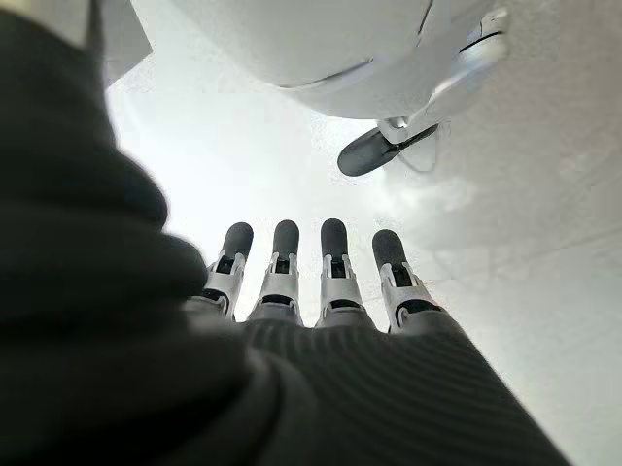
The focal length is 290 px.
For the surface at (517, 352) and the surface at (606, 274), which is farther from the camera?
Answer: the surface at (517, 352)
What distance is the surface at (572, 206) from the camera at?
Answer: ~14.8 inches
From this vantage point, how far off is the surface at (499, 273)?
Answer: ~17.1 inches
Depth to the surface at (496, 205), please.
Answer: ~16.1 inches
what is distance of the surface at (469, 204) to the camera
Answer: ~16.6 inches
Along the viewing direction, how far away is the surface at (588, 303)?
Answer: ~15.7 inches
